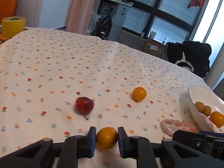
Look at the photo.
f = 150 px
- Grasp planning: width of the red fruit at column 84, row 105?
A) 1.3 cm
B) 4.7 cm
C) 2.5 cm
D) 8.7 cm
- C
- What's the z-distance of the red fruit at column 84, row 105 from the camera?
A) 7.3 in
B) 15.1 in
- A
